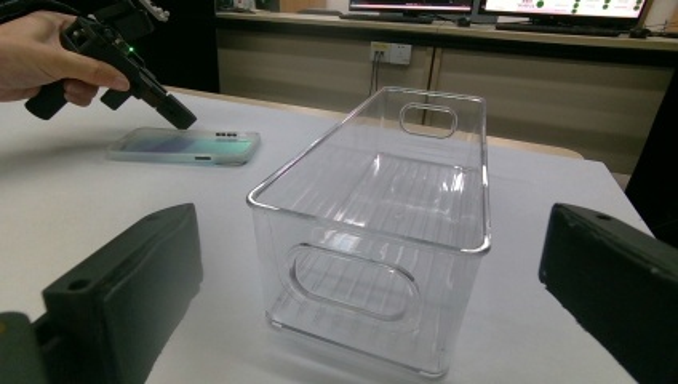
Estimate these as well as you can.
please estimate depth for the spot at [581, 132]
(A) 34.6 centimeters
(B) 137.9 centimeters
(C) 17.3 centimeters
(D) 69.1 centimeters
B
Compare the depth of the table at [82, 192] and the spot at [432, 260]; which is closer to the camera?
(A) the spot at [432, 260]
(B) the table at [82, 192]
A
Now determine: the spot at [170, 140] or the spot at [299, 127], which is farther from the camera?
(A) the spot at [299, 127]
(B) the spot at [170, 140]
A
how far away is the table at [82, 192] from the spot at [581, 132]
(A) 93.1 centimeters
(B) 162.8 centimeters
B
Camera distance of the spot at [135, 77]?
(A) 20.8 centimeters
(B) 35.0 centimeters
B
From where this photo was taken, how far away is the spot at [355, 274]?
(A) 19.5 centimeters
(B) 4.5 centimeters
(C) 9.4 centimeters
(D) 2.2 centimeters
A
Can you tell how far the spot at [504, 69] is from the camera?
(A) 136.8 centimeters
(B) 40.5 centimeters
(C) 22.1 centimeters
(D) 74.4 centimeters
A
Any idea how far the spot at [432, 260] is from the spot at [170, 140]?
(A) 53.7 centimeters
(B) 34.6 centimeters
B
